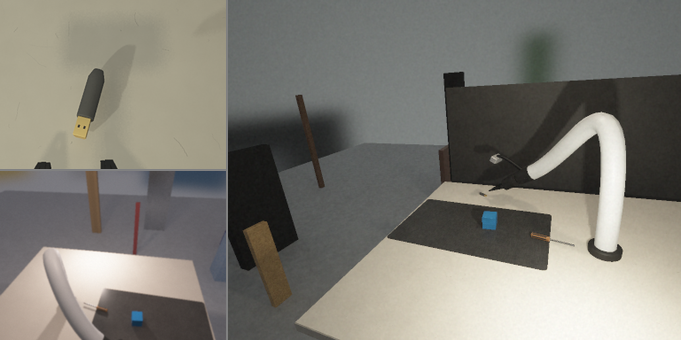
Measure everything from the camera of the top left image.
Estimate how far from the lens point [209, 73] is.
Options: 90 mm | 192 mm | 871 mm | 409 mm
192 mm
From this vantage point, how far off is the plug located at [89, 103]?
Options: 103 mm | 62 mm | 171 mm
171 mm
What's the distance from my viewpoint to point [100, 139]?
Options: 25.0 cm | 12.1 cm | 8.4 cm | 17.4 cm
17.4 cm
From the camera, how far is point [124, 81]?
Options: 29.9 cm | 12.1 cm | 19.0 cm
19.0 cm
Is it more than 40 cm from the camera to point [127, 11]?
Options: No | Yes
No
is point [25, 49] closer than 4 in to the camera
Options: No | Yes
No
